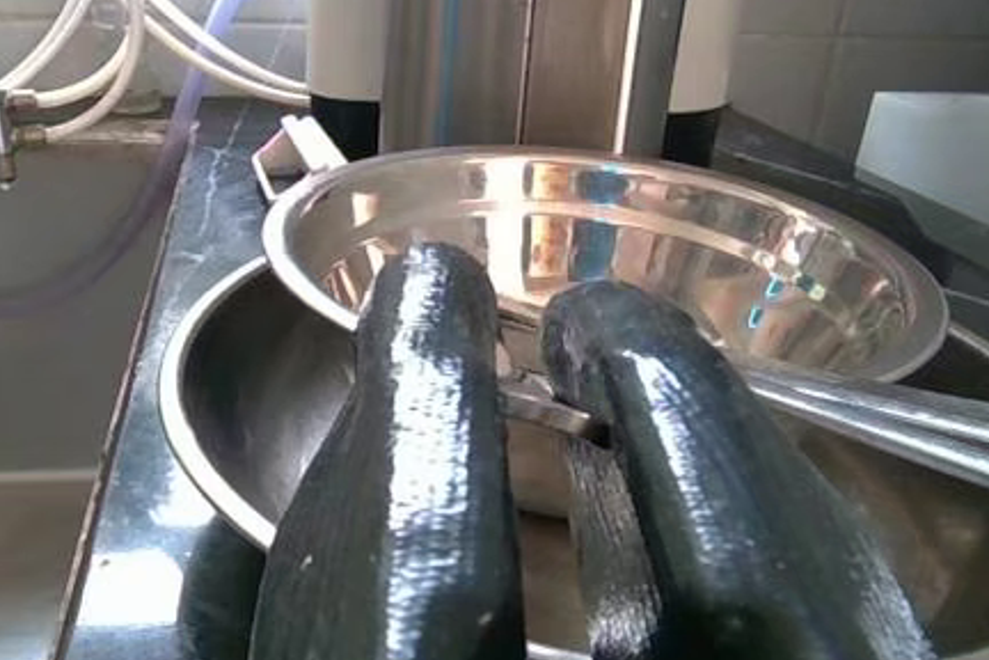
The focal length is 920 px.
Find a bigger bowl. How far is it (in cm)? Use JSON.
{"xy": [779, 278], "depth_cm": 21.9}
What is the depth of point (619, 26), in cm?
31.5
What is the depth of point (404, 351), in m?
0.07
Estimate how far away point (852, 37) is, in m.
0.58
